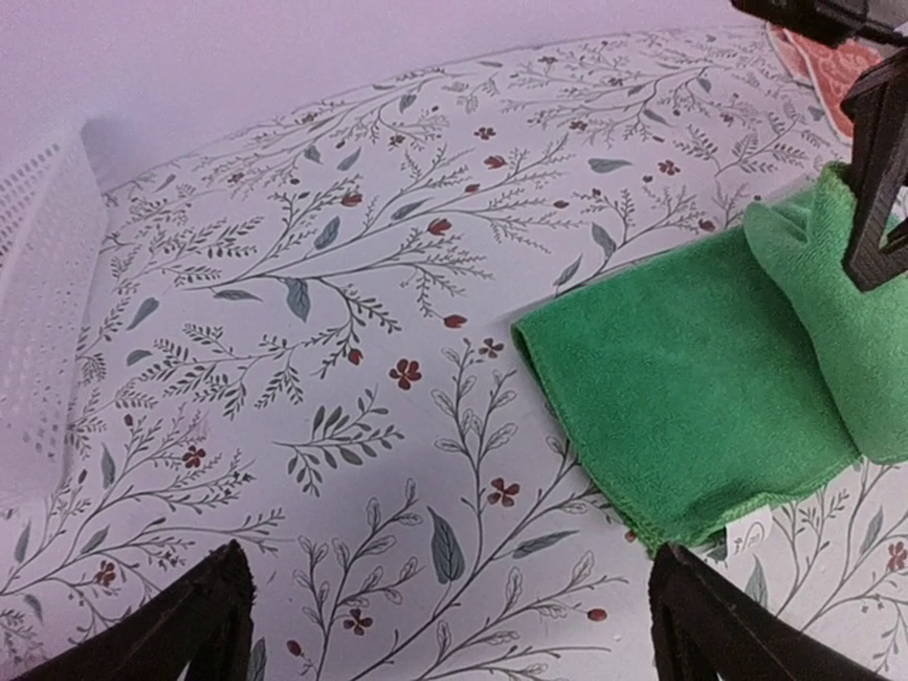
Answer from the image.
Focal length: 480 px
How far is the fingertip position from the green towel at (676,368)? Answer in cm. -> 17.1 centimeters
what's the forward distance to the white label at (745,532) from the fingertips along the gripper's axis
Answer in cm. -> 4.8 centimeters
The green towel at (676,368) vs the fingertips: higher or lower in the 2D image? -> higher
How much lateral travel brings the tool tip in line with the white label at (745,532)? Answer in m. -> 0.119 meters right
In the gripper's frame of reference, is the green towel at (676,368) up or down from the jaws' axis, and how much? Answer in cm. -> 2.3 centimeters down
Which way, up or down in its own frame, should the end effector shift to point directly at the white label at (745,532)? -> down
